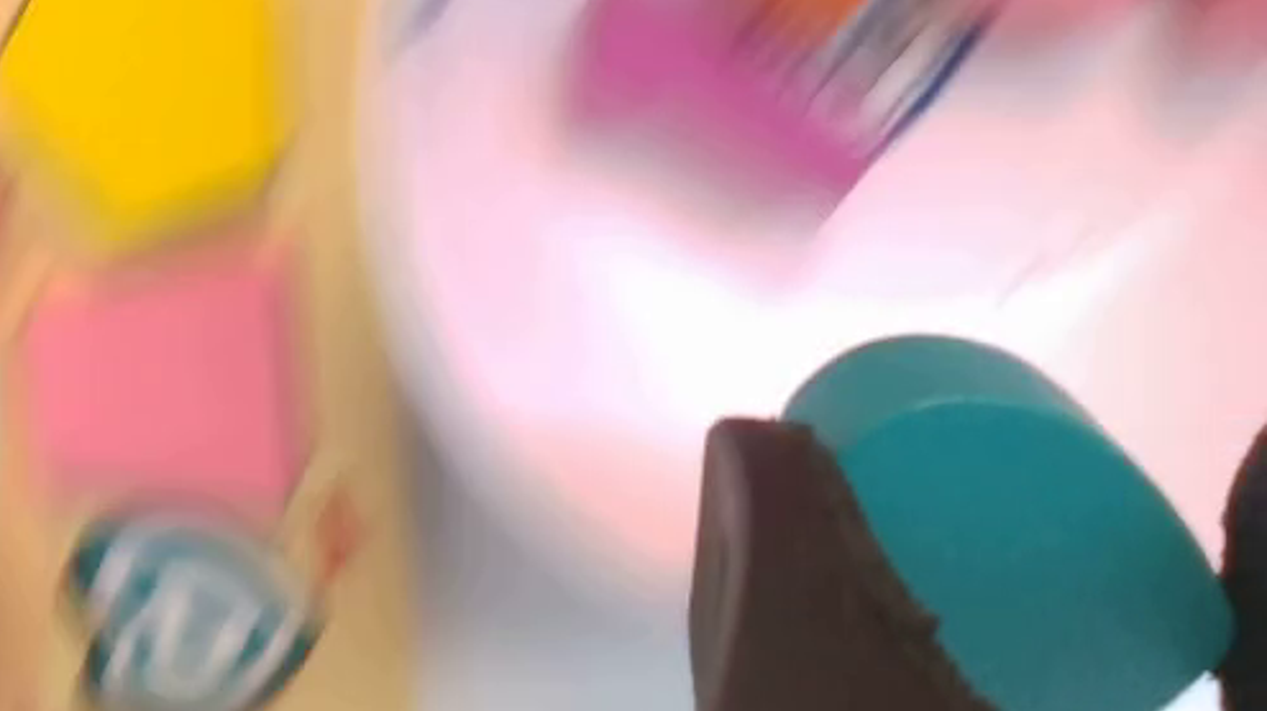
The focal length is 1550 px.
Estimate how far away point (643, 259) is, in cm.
20.0
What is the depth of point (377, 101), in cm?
19.3
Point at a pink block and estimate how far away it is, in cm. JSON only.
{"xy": [159, 384], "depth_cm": 20.9}
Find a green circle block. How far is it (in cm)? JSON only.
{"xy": [1071, 589], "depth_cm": 11.9}
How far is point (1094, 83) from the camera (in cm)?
18.8
